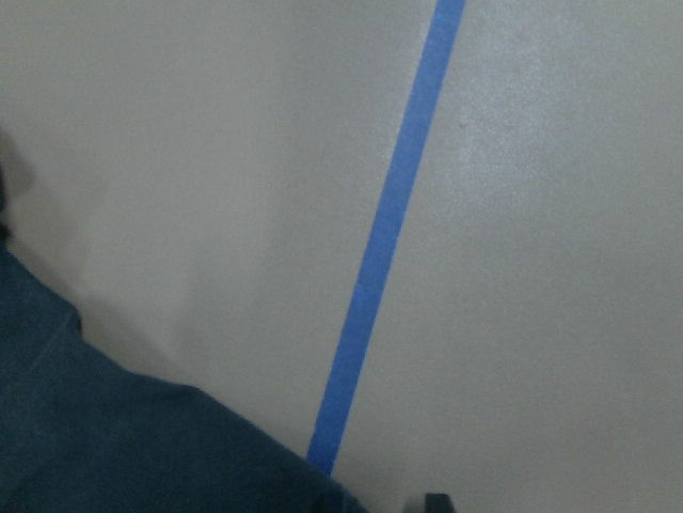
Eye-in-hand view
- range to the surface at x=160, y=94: 7.3 inches.
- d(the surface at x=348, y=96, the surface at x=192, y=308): 3.8 inches.
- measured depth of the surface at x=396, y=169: 7.1 inches.
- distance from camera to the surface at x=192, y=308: 6.9 inches.
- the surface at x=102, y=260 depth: 7.0 inches.
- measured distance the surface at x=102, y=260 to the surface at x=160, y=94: 2.6 inches.
